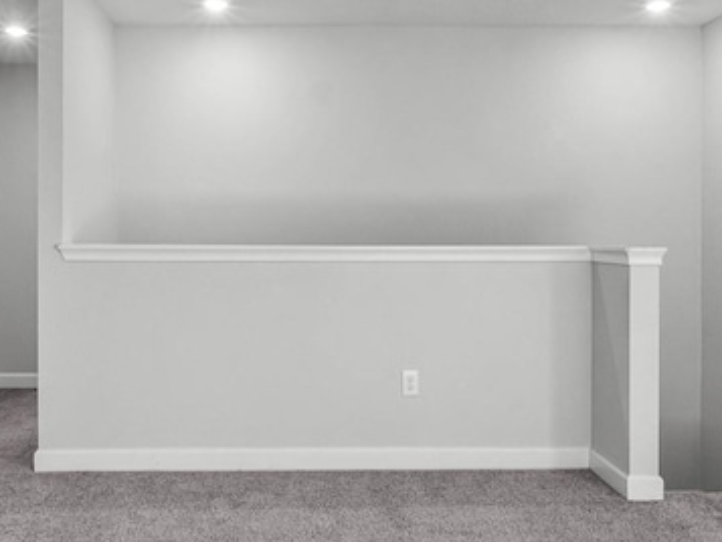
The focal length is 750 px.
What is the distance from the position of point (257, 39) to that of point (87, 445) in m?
2.52

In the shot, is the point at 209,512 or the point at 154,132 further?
the point at 154,132

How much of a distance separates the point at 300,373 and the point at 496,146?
1981 mm

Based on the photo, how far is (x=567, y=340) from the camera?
3601 millimetres

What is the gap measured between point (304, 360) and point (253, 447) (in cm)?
46

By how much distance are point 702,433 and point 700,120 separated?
1880 millimetres

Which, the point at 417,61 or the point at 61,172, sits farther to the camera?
the point at 417,61

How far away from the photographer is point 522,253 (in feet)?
11.7

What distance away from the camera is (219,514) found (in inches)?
115

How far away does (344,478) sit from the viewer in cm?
341

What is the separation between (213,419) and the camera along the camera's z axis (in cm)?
350

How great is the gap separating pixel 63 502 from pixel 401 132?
2764 millimetres

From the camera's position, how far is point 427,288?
3.56 metres

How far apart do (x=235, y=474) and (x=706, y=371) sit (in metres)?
2.90

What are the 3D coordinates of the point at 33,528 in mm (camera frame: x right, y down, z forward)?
(-1198, 938, 2733)

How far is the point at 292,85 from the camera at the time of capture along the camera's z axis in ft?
14.8

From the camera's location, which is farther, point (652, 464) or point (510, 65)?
point (510, 65)

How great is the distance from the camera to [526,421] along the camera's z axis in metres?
3.61

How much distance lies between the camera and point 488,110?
4.59 metres

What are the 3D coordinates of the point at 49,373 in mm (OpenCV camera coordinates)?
(-1434, 467, 3407)

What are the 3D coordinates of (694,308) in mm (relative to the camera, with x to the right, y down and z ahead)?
(1998, 216, 4701)
